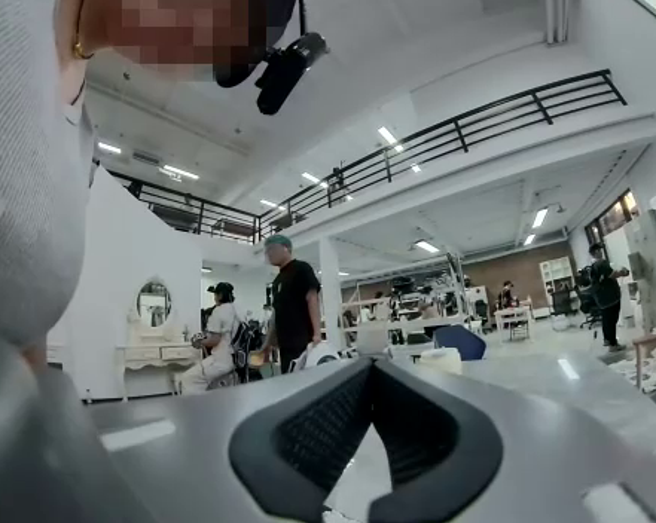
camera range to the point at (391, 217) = 129.9 inches
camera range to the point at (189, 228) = 202.0 inches
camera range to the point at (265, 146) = 237.2 inches
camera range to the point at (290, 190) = 316.8 inches
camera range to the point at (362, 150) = 242.1 inches
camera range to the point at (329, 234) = 155.7 inches
